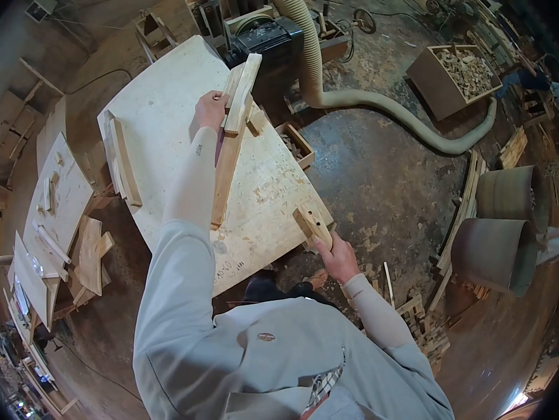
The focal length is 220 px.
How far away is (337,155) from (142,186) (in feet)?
4.346

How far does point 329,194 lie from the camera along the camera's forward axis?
1514 mm

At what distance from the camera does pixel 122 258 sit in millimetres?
1523

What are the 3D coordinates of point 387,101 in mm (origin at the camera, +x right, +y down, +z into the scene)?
(930, -921, 1510)

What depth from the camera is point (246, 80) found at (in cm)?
53.1

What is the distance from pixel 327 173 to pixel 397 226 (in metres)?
0.705

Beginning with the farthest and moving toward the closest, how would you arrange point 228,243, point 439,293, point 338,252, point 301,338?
1. point 439,293
2. point 228,243
3. point 338,252
4. point 301,338

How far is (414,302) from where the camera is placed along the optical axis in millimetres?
1375

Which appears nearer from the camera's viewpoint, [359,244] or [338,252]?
[338,252]

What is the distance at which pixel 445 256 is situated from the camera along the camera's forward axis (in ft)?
4.472

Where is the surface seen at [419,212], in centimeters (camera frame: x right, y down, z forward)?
(113.8, 2.1, 148.5)

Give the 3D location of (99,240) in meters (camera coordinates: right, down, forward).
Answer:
(-0.749, 0.126, 0.661)

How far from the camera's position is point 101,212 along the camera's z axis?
1.460 m

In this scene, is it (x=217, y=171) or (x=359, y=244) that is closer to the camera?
(x=217, y=171)

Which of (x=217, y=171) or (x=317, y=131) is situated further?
(x=317, y=131)

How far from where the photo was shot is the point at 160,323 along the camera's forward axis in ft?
0.622

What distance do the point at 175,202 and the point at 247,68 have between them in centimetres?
44.4

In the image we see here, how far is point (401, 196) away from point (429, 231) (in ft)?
1.406

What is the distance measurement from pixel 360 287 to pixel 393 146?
146.8 cm

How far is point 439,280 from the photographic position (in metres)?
1.438

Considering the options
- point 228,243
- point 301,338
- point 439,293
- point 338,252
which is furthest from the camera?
point 439,293

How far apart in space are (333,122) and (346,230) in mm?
823

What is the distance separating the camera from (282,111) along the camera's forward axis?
132.1 centimetres
